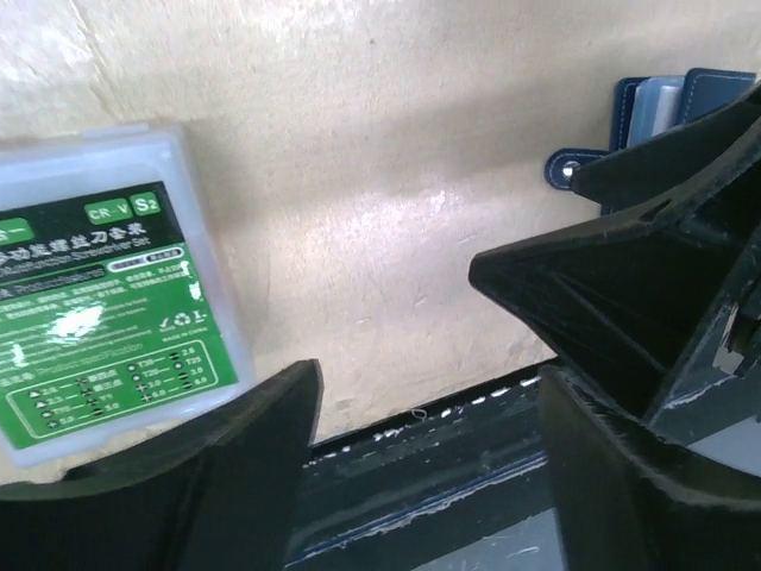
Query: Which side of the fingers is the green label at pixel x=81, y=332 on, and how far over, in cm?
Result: Just about 11.5 centimetres left.
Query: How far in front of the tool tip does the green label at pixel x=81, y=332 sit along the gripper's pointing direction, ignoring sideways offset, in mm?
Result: 20 millimetres forward.
